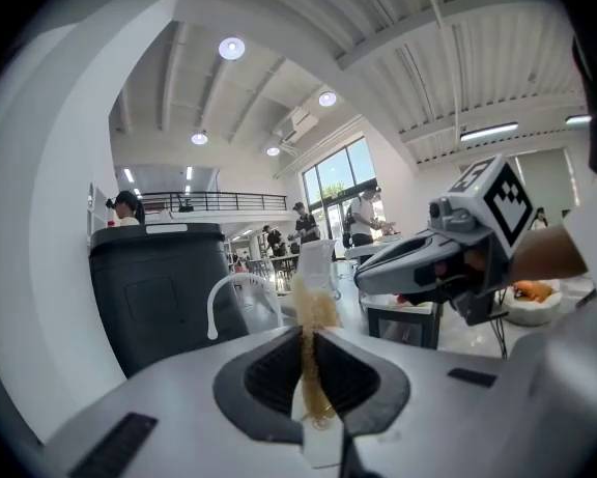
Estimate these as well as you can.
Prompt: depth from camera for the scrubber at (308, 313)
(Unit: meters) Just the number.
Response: 0.10

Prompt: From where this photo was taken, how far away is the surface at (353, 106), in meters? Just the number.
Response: 1.42

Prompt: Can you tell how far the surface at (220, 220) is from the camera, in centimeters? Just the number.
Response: 564

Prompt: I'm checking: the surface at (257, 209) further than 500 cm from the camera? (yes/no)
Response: yes

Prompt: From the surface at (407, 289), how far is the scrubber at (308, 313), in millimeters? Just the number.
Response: 86

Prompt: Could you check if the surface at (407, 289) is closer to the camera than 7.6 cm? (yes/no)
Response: no

